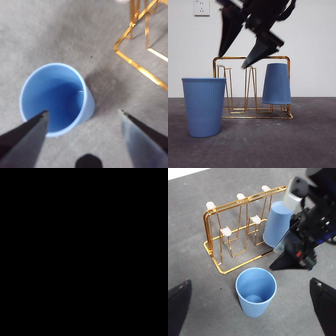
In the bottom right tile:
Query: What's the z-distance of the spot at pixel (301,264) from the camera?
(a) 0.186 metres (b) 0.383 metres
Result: b
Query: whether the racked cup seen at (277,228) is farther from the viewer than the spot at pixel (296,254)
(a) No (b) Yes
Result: b
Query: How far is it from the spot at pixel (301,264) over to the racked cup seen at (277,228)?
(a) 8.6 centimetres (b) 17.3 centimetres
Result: b
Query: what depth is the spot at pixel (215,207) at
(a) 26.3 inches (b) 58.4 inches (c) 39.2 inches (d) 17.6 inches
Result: d
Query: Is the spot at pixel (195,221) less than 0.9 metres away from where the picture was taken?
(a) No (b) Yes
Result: b
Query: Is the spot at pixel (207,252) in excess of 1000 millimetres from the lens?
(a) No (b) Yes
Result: a
